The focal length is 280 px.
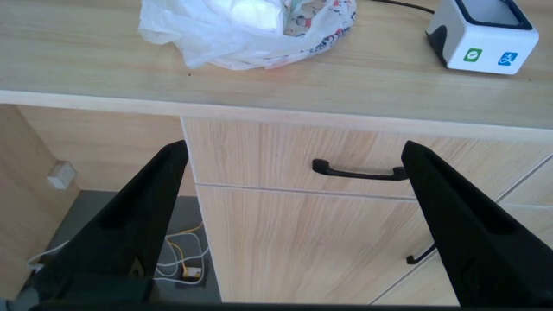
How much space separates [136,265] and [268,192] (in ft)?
1.06

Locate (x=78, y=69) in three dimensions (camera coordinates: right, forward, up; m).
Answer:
(-0.221, 0.315, 0.102)

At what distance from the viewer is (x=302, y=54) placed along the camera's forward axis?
0.34m

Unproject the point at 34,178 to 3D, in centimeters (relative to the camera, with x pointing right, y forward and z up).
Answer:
(-84.4, 98.7, -6.1)

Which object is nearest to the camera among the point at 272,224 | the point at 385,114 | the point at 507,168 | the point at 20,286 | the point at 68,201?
the point at 385,114

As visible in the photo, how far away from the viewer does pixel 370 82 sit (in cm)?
34.1

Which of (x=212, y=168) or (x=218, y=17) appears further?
(x=212, y=168)

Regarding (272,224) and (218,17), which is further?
(272,224)

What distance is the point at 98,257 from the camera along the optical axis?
0.07 meters

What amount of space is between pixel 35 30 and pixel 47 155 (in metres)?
0.84

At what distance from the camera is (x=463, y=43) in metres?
0.35

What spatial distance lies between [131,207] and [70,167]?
1.26 metres

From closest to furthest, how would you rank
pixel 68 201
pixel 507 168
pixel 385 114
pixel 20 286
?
pixel 385 114, pixel 507 168, pixel 20 286, pixel 68 201

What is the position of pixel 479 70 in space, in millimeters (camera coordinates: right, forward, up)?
(268, 372, 119)

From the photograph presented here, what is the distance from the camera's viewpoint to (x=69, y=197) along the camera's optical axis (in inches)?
45.75

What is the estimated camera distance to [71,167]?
1.11 m

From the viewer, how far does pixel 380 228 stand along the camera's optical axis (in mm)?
483

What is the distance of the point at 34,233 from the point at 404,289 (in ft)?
4.09

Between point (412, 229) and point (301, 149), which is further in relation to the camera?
point (412, 229)

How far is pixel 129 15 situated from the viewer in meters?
0.42

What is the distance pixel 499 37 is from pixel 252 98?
0.32m

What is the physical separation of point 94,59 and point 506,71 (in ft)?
1.70

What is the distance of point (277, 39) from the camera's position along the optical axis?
0.30 metres
